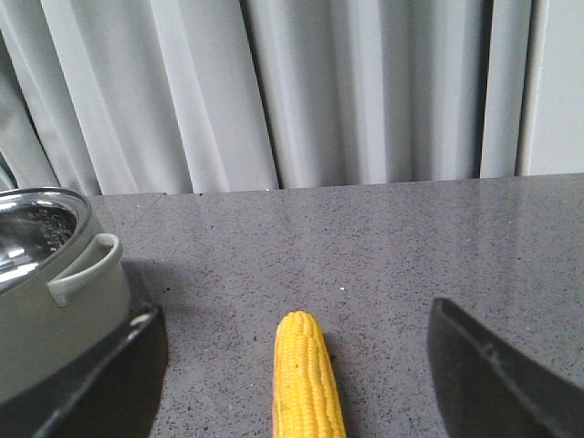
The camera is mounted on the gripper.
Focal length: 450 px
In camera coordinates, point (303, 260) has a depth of 21.2 inches.
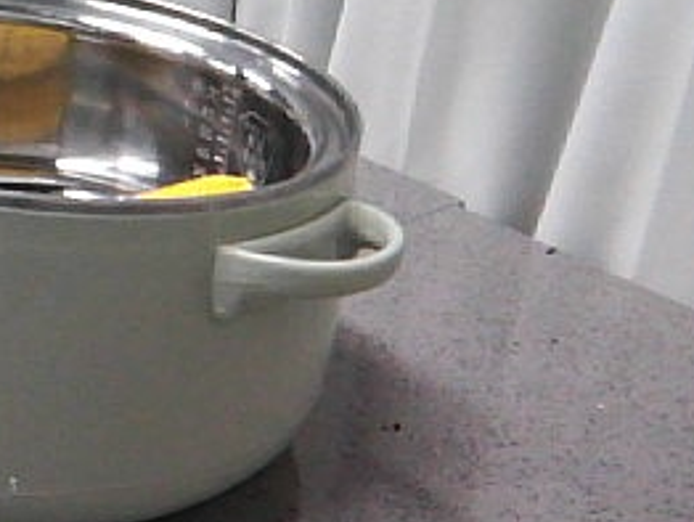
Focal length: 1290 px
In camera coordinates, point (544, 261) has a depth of 29.5 inches.
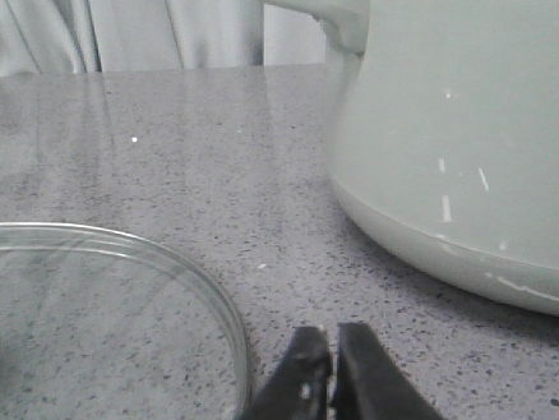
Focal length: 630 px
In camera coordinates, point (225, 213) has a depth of 13.9 inches.
